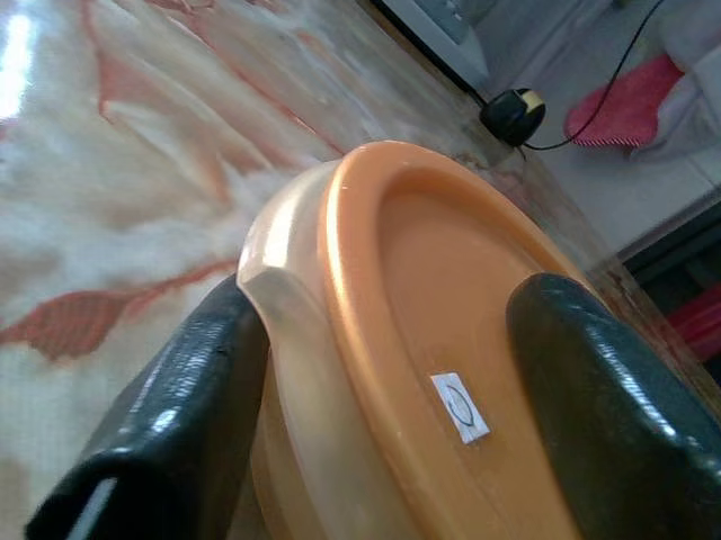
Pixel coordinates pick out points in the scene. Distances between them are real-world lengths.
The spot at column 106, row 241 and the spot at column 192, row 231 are 2.6 cm apart.
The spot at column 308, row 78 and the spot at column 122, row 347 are 21.8 cm apart.
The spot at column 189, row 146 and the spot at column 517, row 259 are 11.8 cm apart.
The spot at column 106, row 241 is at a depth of 11.4 cm.
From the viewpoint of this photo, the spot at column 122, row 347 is 10.0 cm away.
